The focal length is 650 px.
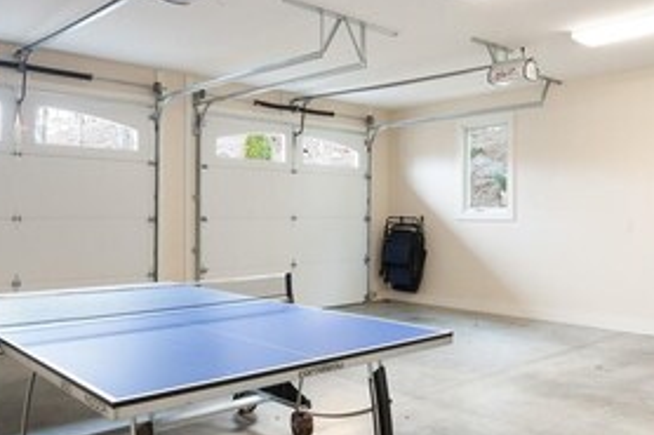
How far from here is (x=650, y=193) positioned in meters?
6.67

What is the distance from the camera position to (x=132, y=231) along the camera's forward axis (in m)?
6.71

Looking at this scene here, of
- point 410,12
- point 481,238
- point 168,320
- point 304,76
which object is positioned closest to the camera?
point 168,320

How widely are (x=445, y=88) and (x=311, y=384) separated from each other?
4337mm

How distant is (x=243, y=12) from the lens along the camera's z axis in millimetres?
4919

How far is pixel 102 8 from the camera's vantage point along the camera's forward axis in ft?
14.6

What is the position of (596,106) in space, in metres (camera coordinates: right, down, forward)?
(3.00, -1.23, 7.12)

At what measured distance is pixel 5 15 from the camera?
504 cm

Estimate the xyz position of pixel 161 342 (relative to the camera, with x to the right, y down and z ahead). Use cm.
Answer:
(-70, 53, 279)

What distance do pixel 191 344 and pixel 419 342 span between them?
3.15 ft

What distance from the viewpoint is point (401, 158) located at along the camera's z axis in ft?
30.8

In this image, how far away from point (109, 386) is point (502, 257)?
663 centimetres

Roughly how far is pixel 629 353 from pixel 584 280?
59.5 inches

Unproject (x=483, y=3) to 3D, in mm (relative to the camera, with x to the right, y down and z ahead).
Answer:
(1126, -1538, 4606)

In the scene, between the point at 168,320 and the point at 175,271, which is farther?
the point at 175,271

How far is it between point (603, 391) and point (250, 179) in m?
4.55

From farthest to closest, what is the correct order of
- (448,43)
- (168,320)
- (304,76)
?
1. (304,76)
2. (448,43)
3. (168,320)

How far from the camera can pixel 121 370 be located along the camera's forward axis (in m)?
2.29

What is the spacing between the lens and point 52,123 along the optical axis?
6175 mm

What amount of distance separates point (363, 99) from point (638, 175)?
11.7 ft

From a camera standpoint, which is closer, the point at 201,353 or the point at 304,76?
the point at 201,353

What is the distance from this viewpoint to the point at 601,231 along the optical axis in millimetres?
7104
